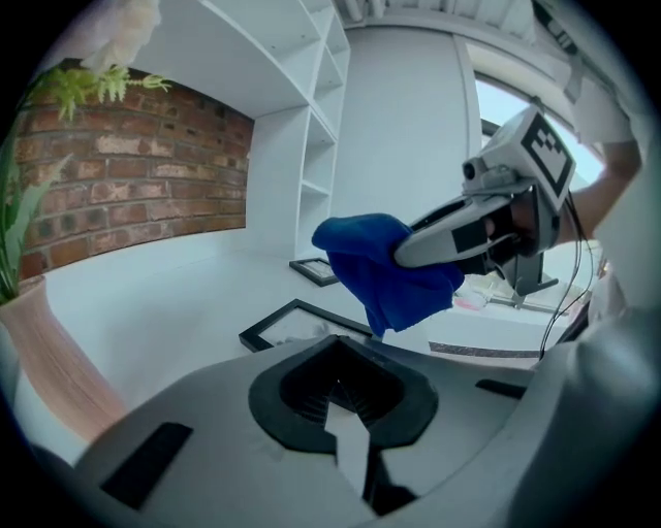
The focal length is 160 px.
farther from camera: point x=265, y=241 than the cloth at x=387, y=272? Answer: yes
Not the pixel distance, the real one: how far is the cloth at x=387, y=272 from point x=265, y=241? A rough figure will do. Tell me briefly. Answer: The direct distance between the cloth at x=387, y=272 and point x=265, y=241 works out to 19 inches.
how far apart point x=226, y=350 and point x=411, y=272
A rough figure will do. Tell me briefly. Answer: From point x=226, y=350 to point x=411, y=272 it is 9 inches.
Give the 3D distance separating point x=224, y=254 and point x=335, y=254. A rough figure will do. Tell me briefly. Answer: The real-world distance between point x=224, y=254 and point x=335, y=254 is approximately 20 inches.
Is point x=411, y=272 set back farther from the camera than point x=272, y=342? Answer: no
Is point x=224, y=254 further away from the camera than point x=335, y=254? Answer: yes
